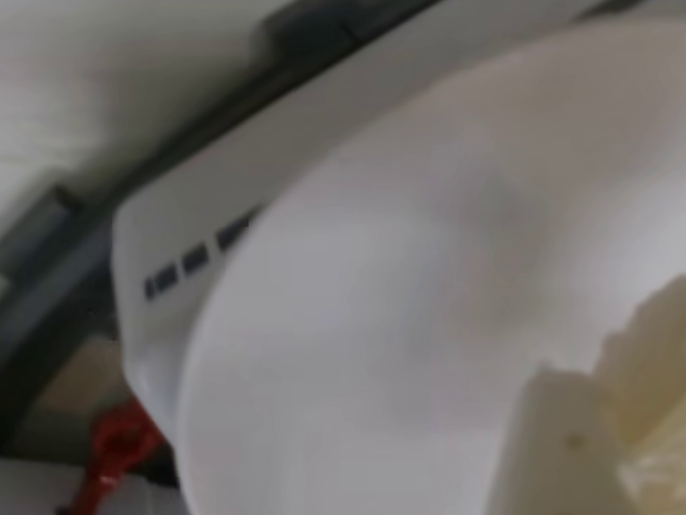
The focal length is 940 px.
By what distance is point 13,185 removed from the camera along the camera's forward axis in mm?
196

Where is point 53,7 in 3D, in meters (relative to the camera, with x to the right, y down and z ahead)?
(-0.056, -0.048, 0.177)

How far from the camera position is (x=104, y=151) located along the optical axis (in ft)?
0.646

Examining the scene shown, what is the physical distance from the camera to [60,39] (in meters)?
0.181

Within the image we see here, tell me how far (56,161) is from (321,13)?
0.064m

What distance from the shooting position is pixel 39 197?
0.655 feet

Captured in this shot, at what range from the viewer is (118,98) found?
0.627 feet

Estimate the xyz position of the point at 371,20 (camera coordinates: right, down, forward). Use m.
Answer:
(0.006, -0.049, 0.191)

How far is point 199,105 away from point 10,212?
0.047 meters

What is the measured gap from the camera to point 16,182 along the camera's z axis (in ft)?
0.644

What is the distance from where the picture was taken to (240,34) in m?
0.190

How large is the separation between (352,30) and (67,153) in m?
0.065

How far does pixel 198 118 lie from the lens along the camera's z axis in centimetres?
19.8

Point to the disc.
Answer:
[453, 285]
